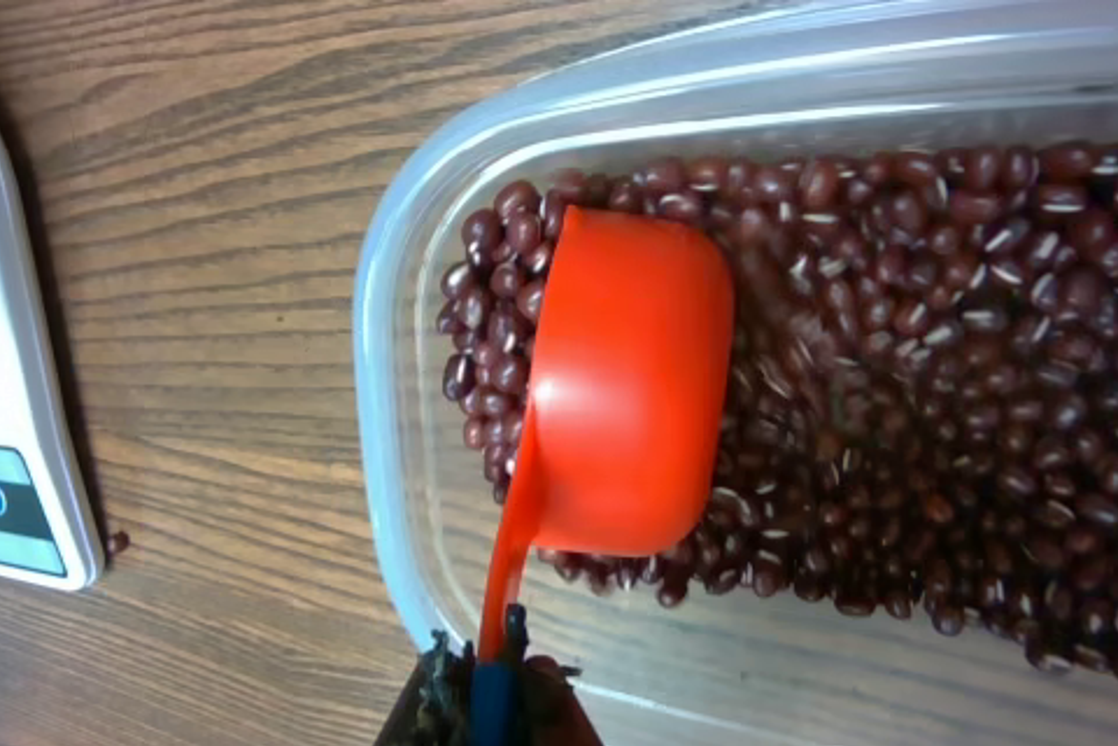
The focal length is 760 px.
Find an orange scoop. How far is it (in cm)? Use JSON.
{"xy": [606, 493], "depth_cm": 12.4}
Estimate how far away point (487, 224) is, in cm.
14.5
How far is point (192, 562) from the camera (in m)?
0.279
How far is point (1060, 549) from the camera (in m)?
0.134
